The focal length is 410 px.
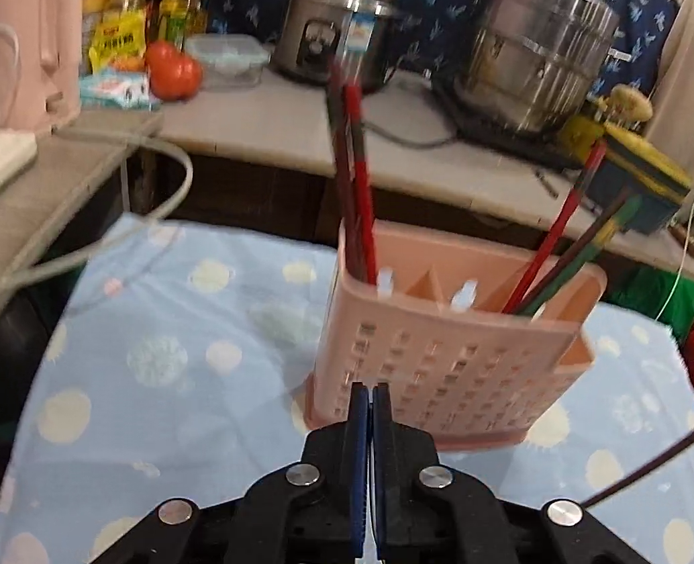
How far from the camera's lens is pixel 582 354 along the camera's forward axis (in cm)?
26.1

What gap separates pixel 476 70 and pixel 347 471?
78.3 centimetres

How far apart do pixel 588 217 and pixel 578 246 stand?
1.652 feet

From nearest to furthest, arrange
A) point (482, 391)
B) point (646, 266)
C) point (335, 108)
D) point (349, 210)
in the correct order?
point (335, 108)
point (349, 210)
point (482, 391)
point (646, 266)

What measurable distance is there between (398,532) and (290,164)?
0.516 meters

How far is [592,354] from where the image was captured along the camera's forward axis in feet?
0.828

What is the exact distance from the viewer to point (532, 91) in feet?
2.092

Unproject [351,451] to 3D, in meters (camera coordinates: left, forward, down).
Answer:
(-0.001, 0.088, 0.038)

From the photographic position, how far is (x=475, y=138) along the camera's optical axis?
713mm

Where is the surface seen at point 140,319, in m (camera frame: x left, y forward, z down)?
(0.179, 0.324, 0.032)

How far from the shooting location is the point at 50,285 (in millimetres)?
485

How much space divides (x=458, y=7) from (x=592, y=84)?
1.418ft

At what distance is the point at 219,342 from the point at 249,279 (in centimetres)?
7.9

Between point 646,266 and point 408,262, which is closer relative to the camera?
point 408,262

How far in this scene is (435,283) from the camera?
0.849 feet

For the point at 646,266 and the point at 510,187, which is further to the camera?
the point at 646,266

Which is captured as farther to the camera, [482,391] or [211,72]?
[211,72]

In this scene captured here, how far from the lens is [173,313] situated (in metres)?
0.338

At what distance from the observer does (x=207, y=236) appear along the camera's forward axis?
0.410 metres

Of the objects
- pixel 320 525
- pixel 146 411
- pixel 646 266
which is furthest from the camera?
pixel 646 266

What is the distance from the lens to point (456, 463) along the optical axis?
28.8 centimetres

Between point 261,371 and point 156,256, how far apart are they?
6.43 inches

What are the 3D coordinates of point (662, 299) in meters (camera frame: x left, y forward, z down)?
(-0.754, 0.778, 0.040)
